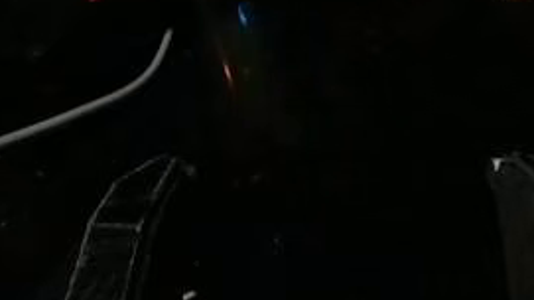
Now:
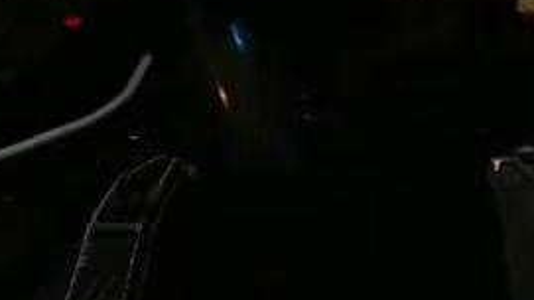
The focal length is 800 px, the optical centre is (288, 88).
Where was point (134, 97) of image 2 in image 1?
[159, 72]
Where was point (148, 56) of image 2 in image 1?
[170, 31]
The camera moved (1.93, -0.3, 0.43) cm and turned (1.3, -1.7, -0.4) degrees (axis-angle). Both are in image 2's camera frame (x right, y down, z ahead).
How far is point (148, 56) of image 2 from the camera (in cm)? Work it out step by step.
Same point in image 1: (170, 31)
Lens distortion: small
With the camera's turn undone = (170, 31) rotated by (-1.3, 1.7, 0.4) degrees = (195, 49)
Disparity in x = 195 - 148 = 47 px
Pixels from centre = 195 - 288 = -93 px
Depth = (focal length * move right - pixels from centre * move ahead) / disparity = (800 * 1.93 - (-93) * 0.43) / 47 = (1544 - (-39.99)) / 47 = 1583.99 / 47 = 33.7 cm
